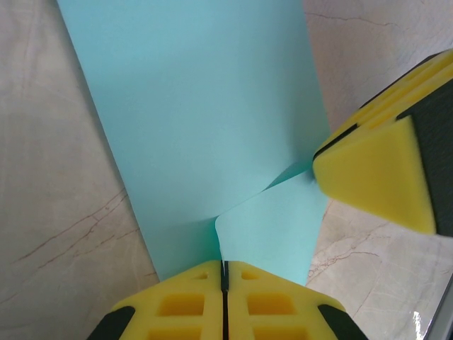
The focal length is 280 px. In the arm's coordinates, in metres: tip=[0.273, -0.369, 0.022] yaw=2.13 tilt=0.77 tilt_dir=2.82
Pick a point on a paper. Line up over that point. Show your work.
Paper: pixel (203, 86)
Where the gripper would land: (217, 272)
Gap right in the image ≈ -0.006 m
Gap up in the image ≈ 0.063 m
Image right, in the arm's axes = (cos(yaw), sin(yaw)) = (cos(2.13), sin(2.13)) = (-0.531, 0.848)
Image up, in the arm's axes = (-sin(yaw), cos(yaw)) = (-0.848, -0.531)
Move = gap right * image right + gap up * image up = -0.006 * (-0.531, 0.848) + 0.063 * (-0.848, -0.531) = (-0.050, -0.039) m
Goal = tip + move = (0.273, -0.369) + (-0.050, -0.039) = (0.223, -0.408) m
Length of the move = sqrt((-0.050)^2 + (-0.039)^2) = 0.063 m
Already lined up (within 0.02 m)? 0.063 >= 0.02, so no
